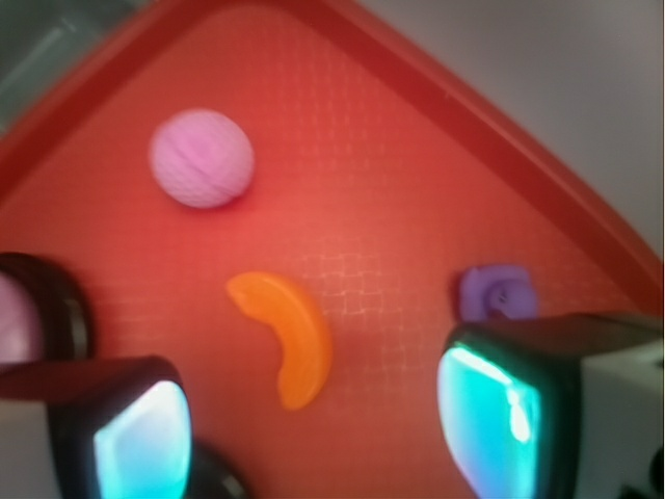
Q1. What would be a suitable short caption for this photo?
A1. Small colourful objects on a red tray beneath a gripper.

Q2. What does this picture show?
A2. A close view from a gripper shows a few small colourful items, including a pink ball, an orange curved piece and a purple object, lying on a red tray.

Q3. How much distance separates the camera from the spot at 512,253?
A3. ~0.15 m.

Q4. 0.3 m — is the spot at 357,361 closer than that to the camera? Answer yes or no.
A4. Yes.

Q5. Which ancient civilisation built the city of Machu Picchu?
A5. Machu Picchu was built by the Inca civilisation in the 15th century.

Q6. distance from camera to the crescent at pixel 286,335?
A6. ~0.14 m.

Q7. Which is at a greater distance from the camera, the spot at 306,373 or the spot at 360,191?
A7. The spot at 360,191.

